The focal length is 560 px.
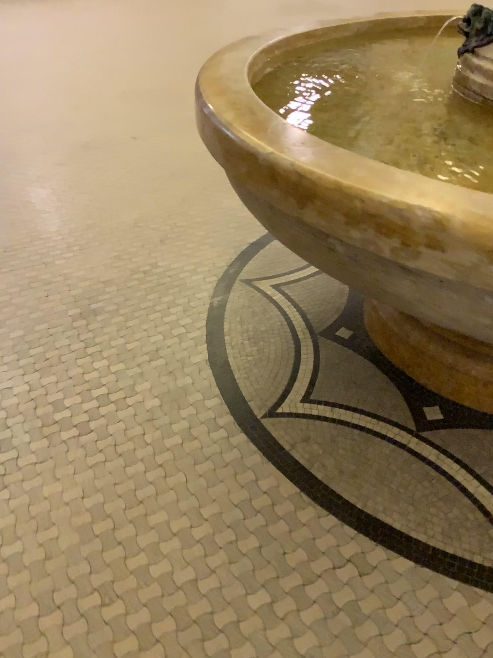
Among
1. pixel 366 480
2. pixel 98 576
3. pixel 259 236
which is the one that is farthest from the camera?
pixel 259 236

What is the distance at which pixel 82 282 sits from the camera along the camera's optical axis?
2.12 meters

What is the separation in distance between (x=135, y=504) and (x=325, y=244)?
2.52ft

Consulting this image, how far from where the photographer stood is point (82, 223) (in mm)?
2489

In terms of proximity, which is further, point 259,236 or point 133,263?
point 259,236

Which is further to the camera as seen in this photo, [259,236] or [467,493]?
[259,236]

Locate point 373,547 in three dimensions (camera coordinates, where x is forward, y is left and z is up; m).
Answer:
(1.27, -0.29, -0.49)

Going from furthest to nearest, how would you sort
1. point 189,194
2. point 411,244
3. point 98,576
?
point 189,194 > point 98,576 > point 411,244

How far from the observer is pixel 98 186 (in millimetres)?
2805

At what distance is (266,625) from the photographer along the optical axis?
1139 mm

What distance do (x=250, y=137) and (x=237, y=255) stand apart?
1.19 m

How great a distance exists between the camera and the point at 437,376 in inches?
64.9

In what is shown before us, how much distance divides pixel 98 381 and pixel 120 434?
0.76 feet

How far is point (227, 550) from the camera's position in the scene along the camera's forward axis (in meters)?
1.27

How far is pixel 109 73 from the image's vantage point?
4.45 meters

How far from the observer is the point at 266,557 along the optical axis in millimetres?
1255

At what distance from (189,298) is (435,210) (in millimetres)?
1296

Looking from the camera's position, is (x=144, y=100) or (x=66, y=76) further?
(x=66, y=76)

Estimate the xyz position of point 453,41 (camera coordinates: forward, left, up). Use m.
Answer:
(2.02, -0.74, 1.03)

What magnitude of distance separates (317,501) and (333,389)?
40 centimetres

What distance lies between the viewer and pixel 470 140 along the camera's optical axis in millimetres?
1402

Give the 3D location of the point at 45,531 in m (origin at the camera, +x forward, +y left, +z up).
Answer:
(1.30, 0.46, -0.46)

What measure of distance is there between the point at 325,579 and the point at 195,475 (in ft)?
1.33
